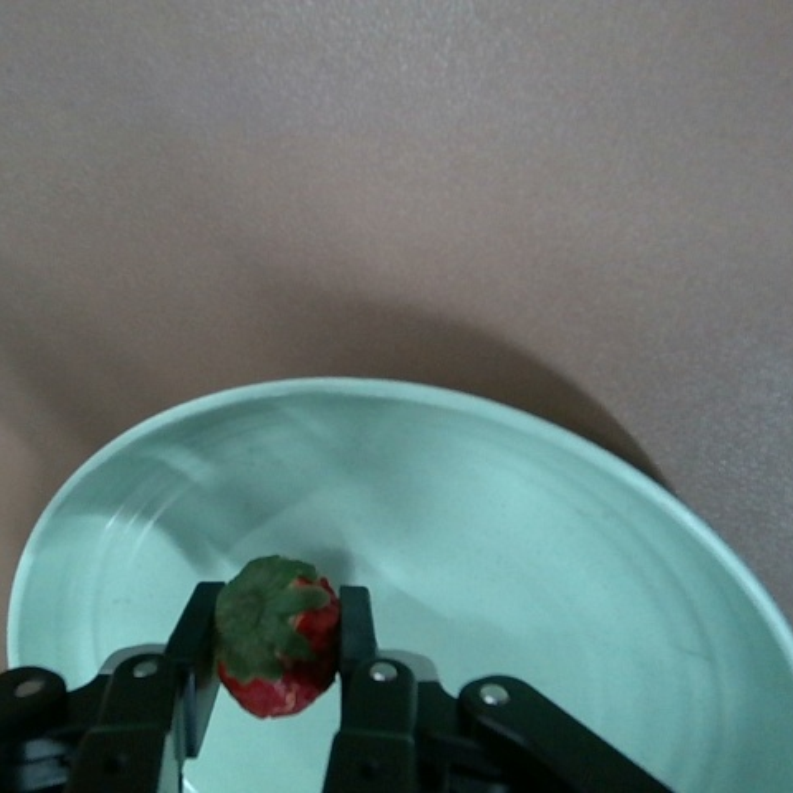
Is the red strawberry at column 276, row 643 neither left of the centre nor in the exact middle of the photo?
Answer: no
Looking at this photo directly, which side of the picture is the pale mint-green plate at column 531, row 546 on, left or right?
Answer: right
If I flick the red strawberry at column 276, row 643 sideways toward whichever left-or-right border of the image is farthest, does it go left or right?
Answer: right
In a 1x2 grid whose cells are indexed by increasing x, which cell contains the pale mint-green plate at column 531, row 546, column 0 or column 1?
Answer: column 1
